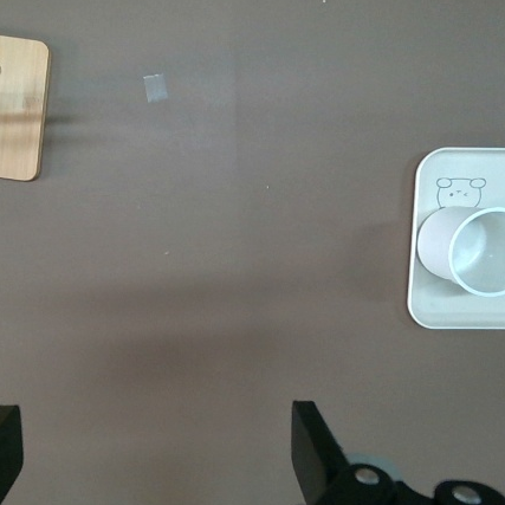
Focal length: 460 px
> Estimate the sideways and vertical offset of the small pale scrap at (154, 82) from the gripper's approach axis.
left: 0.030 m, up: 0.213 m
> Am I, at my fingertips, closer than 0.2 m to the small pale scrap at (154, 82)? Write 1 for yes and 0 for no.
0
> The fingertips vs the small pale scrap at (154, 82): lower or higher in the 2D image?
lower
